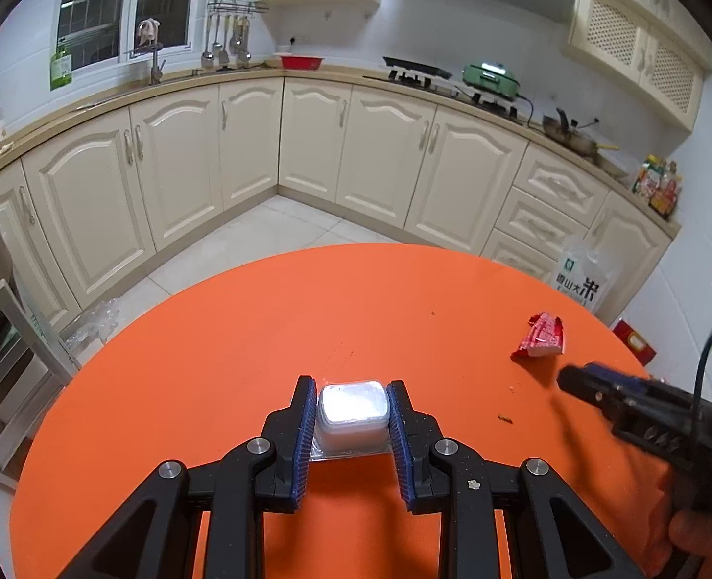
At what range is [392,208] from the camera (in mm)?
1473

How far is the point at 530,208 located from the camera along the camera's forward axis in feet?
3.742

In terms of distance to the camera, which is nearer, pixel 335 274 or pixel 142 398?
pixel 142 398

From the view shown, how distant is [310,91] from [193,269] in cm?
100.8

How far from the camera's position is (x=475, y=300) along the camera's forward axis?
0.251m

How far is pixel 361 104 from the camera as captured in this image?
1.234m

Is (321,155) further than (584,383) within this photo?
Yes

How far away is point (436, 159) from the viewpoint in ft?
4.057

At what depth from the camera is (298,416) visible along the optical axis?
0.098 m

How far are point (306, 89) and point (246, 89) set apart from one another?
299 millimetres

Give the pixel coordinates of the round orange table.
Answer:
[231,361]

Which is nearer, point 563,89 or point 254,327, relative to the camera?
point 254,327

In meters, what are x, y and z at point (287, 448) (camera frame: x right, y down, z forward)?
(-0.020, 0.047, 0.082)

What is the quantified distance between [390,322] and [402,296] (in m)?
0.030

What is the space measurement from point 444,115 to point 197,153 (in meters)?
1.036

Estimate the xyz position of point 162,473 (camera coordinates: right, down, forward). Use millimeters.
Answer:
(-52, 49, 61)

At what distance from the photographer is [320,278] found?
242mm

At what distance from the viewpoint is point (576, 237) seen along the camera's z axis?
3.552ft
